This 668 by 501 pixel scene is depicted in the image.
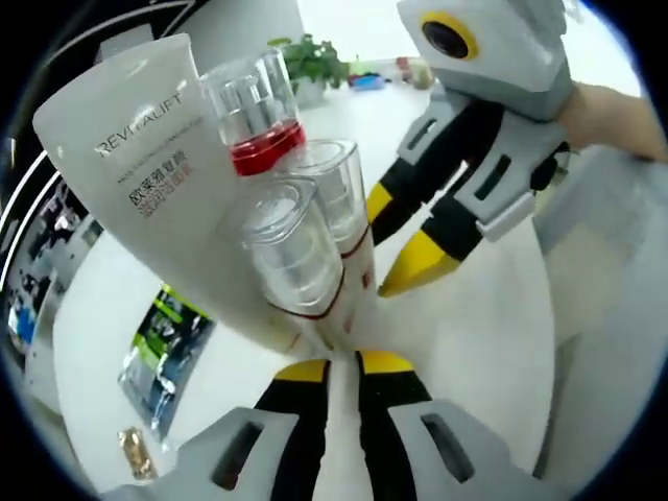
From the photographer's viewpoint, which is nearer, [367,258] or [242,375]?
[367,258]

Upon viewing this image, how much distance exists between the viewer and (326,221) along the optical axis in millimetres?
71

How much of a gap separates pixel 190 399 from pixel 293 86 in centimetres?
92.4

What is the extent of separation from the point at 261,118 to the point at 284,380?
107 millimetres

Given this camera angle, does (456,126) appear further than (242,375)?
No

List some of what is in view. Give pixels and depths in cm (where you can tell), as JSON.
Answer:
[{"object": "green sachet", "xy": [162, 344], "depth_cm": 16.0}, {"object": "potted plant", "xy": [313, 57]}]

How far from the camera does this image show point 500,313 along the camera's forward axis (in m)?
0.135

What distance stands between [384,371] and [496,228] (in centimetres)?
7.7

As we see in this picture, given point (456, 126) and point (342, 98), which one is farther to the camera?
point (342, 98)

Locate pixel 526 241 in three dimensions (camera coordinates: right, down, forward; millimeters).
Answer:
(196, -9, 170)

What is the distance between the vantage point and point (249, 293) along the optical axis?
86mm

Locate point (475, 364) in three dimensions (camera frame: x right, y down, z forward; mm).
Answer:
(94, 79, 117)

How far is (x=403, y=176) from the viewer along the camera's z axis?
12.3 cm

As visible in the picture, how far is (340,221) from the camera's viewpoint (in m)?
0.080

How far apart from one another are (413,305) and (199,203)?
0.502 ft

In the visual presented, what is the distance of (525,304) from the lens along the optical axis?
0.433 ft

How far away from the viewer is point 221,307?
0.251 ft

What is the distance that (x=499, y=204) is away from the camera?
0.248ft
